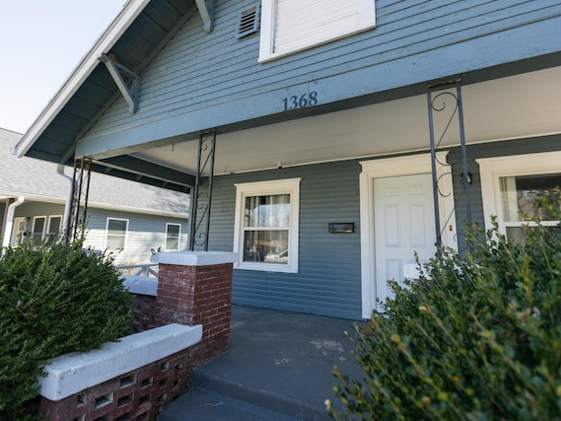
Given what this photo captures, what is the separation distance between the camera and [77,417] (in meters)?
1.69

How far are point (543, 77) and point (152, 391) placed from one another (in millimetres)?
3970

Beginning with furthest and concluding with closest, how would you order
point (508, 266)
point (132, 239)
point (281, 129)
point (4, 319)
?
point (132, 239), point (281, 129), point (4, 319), point (508, 266)

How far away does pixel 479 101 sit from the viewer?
2.66 metres

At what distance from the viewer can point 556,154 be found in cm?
317

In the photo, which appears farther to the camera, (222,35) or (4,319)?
(222,35)

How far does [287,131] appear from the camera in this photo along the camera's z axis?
141 inches

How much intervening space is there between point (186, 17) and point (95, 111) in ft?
6.61

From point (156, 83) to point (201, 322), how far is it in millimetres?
3327

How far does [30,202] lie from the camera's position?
36.8 ft

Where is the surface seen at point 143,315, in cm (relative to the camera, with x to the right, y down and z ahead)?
(-145, 111, 307)

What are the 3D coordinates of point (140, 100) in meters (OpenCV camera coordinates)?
(-1.98, -1.57, 4.13)

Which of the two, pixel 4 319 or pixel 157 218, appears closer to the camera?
pixel 4 319

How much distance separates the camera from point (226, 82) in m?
3.34

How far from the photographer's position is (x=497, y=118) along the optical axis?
296 cm

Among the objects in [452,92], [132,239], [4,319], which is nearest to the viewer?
[4,319]

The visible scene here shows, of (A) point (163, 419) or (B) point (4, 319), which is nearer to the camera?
(B) point (4, 319)

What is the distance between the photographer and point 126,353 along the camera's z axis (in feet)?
6.30

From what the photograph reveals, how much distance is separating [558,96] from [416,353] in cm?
301

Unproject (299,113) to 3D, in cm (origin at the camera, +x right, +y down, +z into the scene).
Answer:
(19, -95, 279)

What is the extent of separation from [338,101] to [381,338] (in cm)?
203

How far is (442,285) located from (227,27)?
3747 mm

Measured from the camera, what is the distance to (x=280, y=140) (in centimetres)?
388
